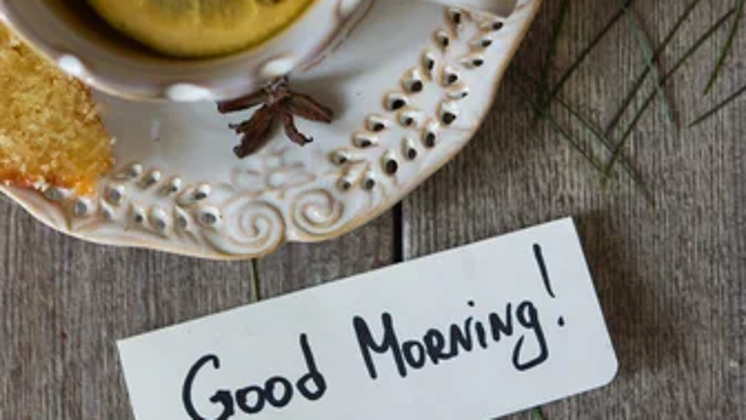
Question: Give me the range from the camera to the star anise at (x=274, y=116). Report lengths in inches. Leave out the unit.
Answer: 15.8

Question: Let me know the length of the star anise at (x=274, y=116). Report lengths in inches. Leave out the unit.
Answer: 0.9

